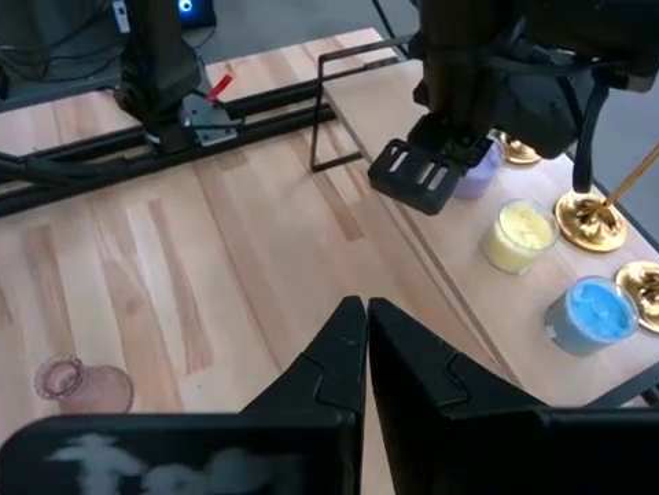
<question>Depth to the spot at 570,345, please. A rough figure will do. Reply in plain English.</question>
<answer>It's 34 centimeters away.</answer>
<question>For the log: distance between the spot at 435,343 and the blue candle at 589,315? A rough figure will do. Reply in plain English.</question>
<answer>It comes to 31 centimeters.</answer>
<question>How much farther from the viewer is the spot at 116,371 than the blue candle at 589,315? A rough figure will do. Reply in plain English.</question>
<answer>It's 13 centimeters deeper.</answer>
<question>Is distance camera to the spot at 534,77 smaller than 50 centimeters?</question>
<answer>Yes.</answer>
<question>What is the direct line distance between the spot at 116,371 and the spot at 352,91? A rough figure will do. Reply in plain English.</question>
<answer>39 centimeters</answer>
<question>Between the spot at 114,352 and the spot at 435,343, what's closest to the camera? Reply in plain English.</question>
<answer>Looks like the spot at 435,343.</answer>
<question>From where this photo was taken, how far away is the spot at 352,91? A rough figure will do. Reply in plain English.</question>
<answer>The camera is 49 centimeters from the spot at 352,91.</answer>
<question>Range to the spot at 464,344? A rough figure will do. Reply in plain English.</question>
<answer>Roughly 51 centimeters from the viewpoint.</answer>
